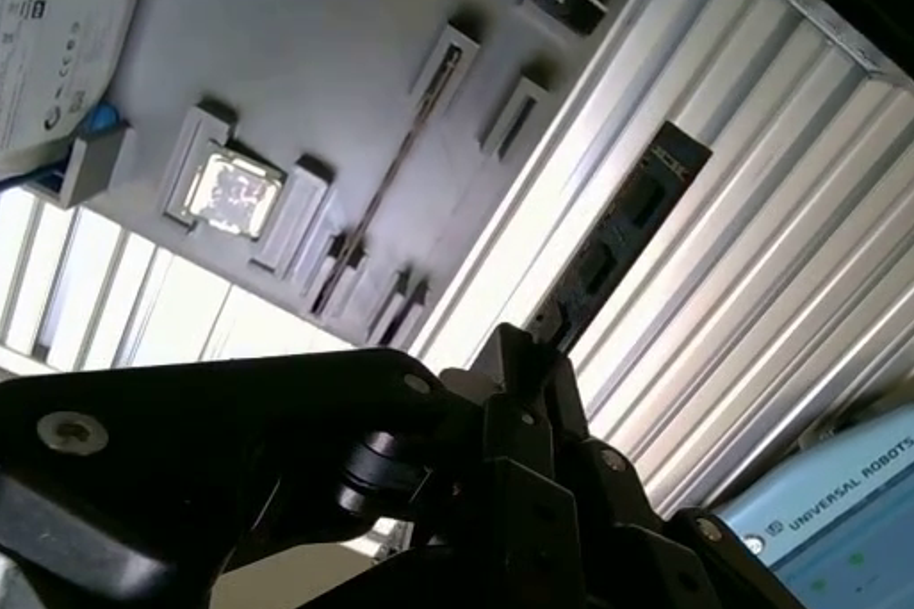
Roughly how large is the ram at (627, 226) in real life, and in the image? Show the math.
Actual span ≈ 4.6 cm
Edge pixels: (550, 339), (689, 136)
Span in pixels = √((689 - 550)² + (339 - 136)²) = 246 px
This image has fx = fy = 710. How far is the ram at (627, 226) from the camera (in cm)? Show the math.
Distance from the camera = focal length · actual span / span in pixels = 710 · 4.6 / 246 = 13.3 cm
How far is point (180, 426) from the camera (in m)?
0.079
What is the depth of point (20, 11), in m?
0.218
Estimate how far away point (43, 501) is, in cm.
6.5
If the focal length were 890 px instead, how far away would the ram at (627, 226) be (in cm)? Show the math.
Distance from the camera = focal length · actual span / span in pixels = 890 · 4.6 / 246 = 16.6 cm
